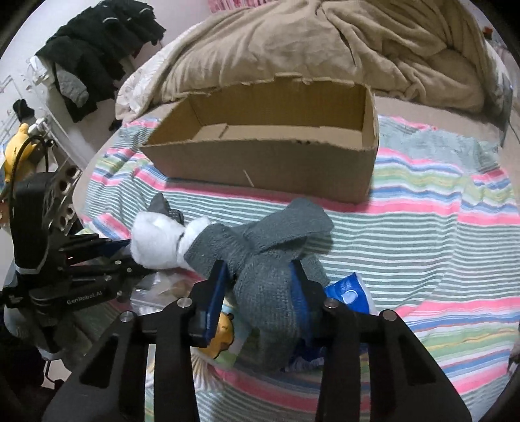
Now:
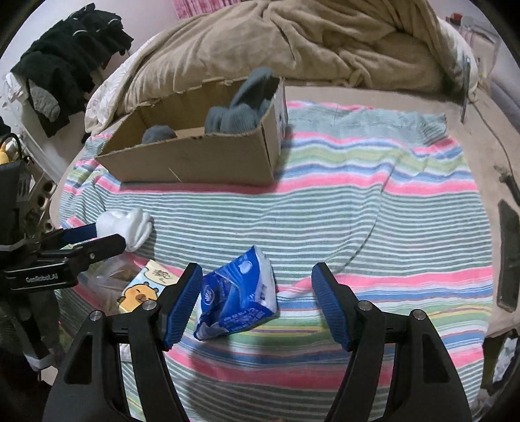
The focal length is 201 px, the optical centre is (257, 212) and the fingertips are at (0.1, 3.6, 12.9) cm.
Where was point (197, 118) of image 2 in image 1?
[259, 116]
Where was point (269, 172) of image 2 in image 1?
[365, 191]
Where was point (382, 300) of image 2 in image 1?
[451, 325]
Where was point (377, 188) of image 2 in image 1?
[455, 219]
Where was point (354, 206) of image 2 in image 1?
[437, 235]
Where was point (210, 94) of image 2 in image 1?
[283, 91]
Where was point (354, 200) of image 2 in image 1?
[437, 229]
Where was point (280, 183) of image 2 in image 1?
[371, 204]
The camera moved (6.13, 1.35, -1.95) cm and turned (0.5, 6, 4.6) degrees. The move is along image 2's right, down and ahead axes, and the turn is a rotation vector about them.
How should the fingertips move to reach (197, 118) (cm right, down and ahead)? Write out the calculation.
Match in image 1: (259, 116)
Lens distortion: too large to triangulate
Estimated depth: about 27.1 cm
Right of the camera: about -9.1 cm
Down from the camera: about -14.2 cm
Offset = (right, down, depth) - fingertips = (-9.1, -14.2, 27.1) - (0.1, 3.6, 12.9) = (-9.2, -17.8, 14.2) cm
Would the fingertips close on that exact spot? no
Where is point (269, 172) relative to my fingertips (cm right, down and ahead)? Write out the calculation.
Match in image 1: (365, 191)
Lens distortion: too large to triangulate
Estimated depth: about 17.7 cm
Right of the camera = (x - centre x) * depth / focal length = (269 - 257) * 17.7 / 201 = 1.1 cm
Down from the camera = (y - centre y) * depth / focal length = (172 - 212) * 17.7 / 201 = -3.5 cm
Offset = (right, down, depth) - fingertips = (1.1, -3.5, 17.7) - (0.1, 3.6, 12.9) = (1.0, -7.1, 4.8) cm
Would the fingertips close on that exact spot? no
